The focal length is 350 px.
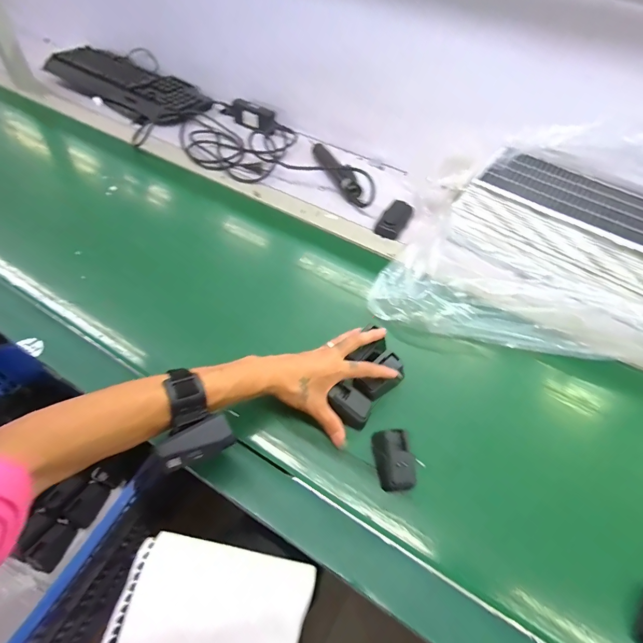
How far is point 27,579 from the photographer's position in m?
0.576

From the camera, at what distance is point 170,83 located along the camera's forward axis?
2.865 ft

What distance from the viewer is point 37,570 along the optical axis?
0.574 m

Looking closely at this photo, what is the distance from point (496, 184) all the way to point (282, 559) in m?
0.644

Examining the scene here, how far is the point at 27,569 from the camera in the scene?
58.0 cm

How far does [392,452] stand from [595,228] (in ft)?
1.628

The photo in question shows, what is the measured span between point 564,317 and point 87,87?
1235 mm

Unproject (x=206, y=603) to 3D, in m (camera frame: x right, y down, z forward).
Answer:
(-0.115, 0.282, 0.351)

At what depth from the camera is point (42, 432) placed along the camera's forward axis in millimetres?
290

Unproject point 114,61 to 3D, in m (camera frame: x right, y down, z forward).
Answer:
(-0.539, -0.677, 0.914)

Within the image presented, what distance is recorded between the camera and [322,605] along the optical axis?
0.890m

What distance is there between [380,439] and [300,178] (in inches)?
21.72

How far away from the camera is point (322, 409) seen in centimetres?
42.5

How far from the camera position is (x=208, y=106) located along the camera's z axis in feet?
3.008

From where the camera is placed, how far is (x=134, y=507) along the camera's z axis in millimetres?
605

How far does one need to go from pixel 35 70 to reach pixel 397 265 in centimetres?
113.9

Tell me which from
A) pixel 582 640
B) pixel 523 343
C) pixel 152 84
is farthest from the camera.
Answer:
pixel 152 84

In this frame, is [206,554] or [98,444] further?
[206,554]

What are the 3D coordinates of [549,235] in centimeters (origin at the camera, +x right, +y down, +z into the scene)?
(38.6, -14.6, 59.3)

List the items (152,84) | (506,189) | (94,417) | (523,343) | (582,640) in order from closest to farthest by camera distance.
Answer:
(94,417), (582,640), (523,343), (506,189), (152,84)

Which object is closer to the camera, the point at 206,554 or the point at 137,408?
the point at 137,408

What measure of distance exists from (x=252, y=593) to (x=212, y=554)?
56 mm

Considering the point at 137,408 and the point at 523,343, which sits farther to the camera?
the point at 523,343
